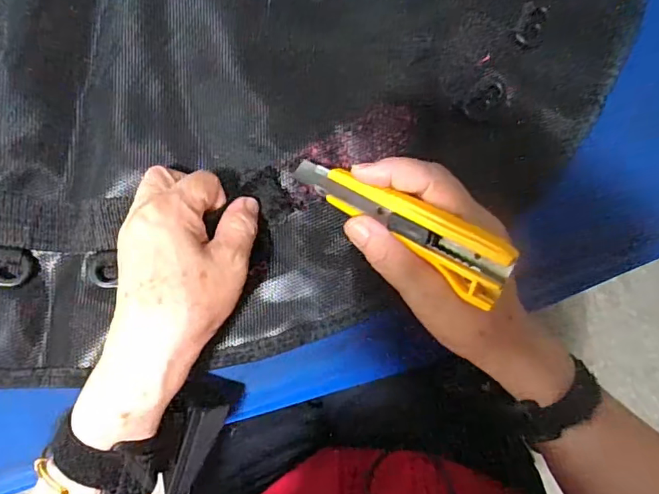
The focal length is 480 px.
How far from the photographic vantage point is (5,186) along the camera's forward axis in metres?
0.337

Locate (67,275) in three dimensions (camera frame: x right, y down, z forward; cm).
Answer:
(-18.2, 2.0, 33.5)

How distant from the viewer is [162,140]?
1.162ft

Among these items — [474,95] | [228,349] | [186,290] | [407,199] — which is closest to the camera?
[186,290]

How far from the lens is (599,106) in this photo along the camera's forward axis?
1.249ft

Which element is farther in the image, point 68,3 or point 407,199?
point 68,3

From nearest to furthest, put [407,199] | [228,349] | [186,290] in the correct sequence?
[186,290] < [407,199] < [228,349]

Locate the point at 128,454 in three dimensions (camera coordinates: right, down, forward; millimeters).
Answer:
(-108, 111, 258)

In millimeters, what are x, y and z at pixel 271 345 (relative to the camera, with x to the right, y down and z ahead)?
(-41, 70, 341)

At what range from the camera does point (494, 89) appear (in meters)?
0.379

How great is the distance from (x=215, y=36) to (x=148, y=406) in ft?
0.873

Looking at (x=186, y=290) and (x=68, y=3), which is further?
(x=68, y=3)

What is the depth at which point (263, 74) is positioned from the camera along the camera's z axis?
0.364 m

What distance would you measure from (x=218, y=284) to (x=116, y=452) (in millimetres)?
102

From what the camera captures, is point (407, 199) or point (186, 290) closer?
point (186, 290)

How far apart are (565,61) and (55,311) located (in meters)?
0.423

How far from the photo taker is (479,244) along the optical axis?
0.266m

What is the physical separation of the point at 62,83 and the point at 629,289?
1149 millimetres

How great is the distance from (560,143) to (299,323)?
249 mm

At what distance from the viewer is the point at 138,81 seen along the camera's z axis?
14.18 inches

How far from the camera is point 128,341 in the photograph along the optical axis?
26.2cm

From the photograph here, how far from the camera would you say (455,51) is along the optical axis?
1.254ft

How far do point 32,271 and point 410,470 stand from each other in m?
0.328
